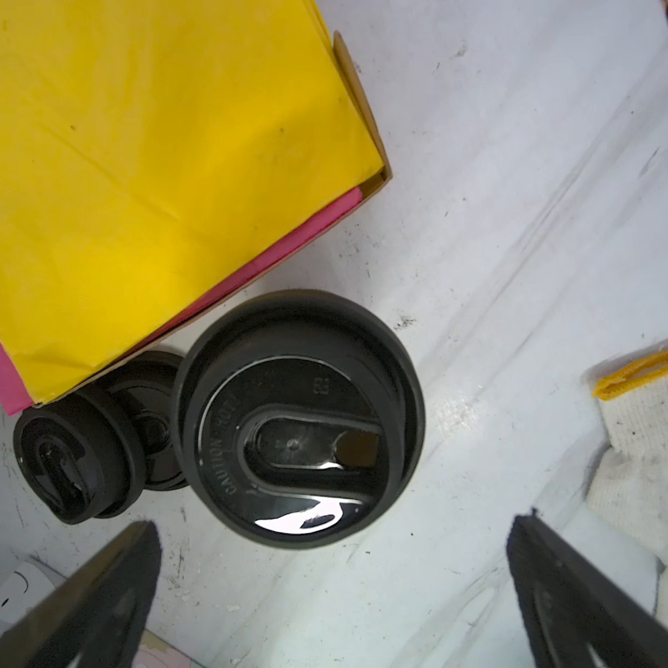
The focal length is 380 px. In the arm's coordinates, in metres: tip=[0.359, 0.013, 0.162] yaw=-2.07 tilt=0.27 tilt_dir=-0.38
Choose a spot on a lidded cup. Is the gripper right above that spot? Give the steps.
Lidded cup: at (299, 421)
Going straight down, the gripper lands at: (336, 473)
Offset right in the picture ≈ -0.012 m
Offset up in the picture ≈ 0.017 m
Picture right, in the arm's axes = (cos(yaw), sin(yaw)) = (cos(-2.07), sin(-2.07)) = (-0.479, -0.878)
Picture up, in the arm's axes = (-sin(yaw), cos(yaw)) = (0.878, -0.479)
Move = offset right × picture right + offset up × picture up = -0.012 × (-0.479, -0.878) + 0.017 × (0.878, -0.479) = (0.021, 0.002) m
Goal = tip + move = (0.359, 0.013) + (0.021, 0.002) = (0.380, 0.015) m
Distance to move = √(0.021² + 0.002²) = 0.021 m
Lined up (within 0.02 m)? 0.021 ≥ 0.02, so no
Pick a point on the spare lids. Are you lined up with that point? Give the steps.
Spare lids: at (93, 457)
Going straight down, the gripper lands at: (336, 473)
Offset right in the picture ≈ -0.139 m
Offset up in the picture ≈ -0.040 m (as if seen from straight overhead; perspective puts the point's pixel above the landing spot)
Picture right, in the arm's axes = (cos(yaw), sin(yaw)) = (cos(-2.07), sin(-2.07)) = (-0.479, -0.878)
Picture up, in the arm's axes = (-sin(yaw), cos(yaw)) = (0.878, -0.479)
Move = offset right × picture right + offset up × picture up = -0.139 × (-0.479, -0.878) + (-0.040) × (0.878, -0.479) = (0.031, 0.141) m
Goal = tip + move = (0.359, 0.013) + (0.031, 0.141) = (0.390, 0.154) m
Distance to move = √(0.031² + 0.141²) = 0.144 m
Lined up (within 0.02 m)? 0.144 ≥ 0.02, so no
